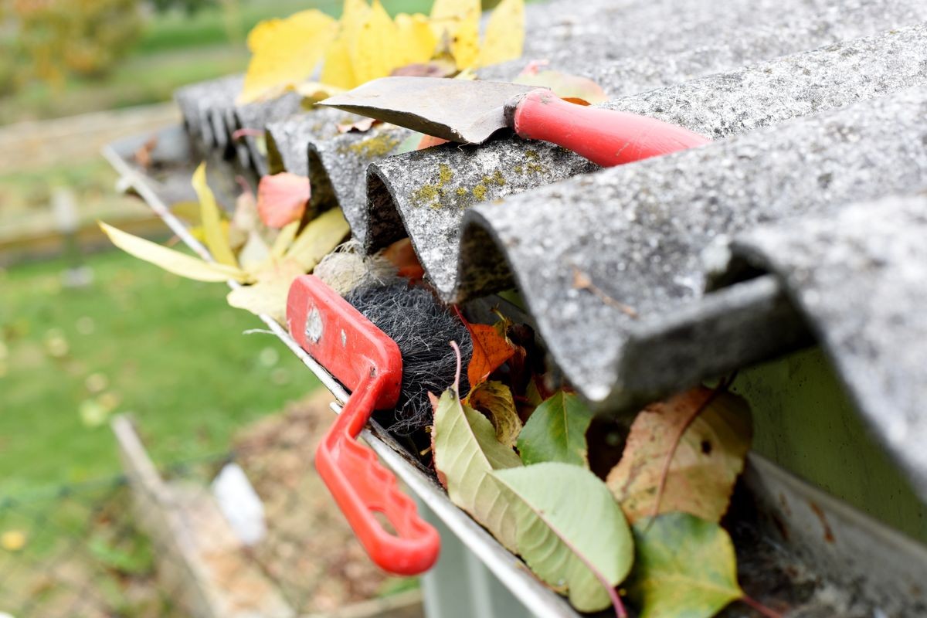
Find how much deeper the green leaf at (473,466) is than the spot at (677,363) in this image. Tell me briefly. Just about 154mm.
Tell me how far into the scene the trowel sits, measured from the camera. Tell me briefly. It's roughly 842mm from the lens.
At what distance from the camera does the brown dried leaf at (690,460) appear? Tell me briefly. Around 674mm.
